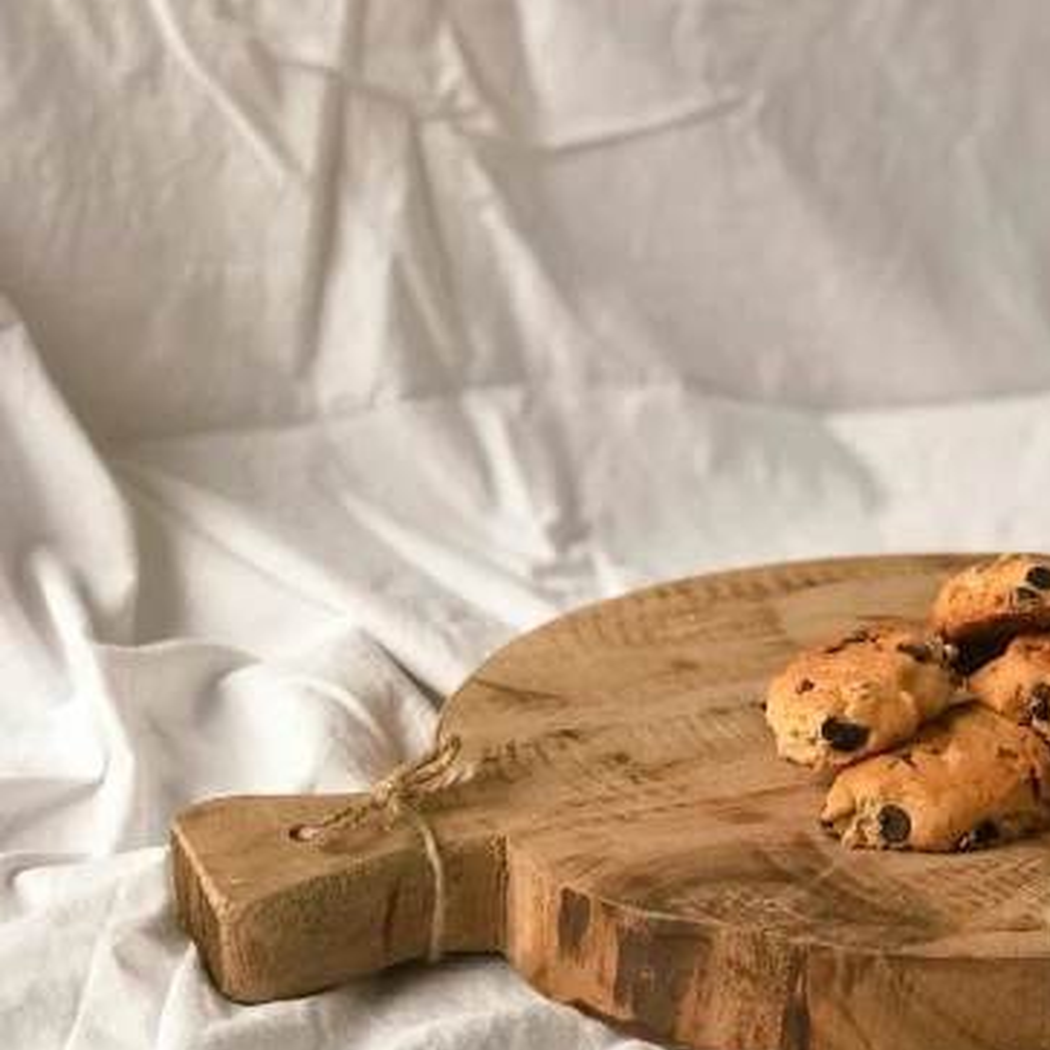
Estimate the distance between the camera and the board handle located at <328, 892>. Answer in cm. Format: JSON
Answer: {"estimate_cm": 98.9}
Based on this photo, what's the distance between the board handle located at <328, 892> and the wooden serving board located at <915, 947>? Answer in cm. Format: JSON
Answer: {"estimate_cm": 14.1}
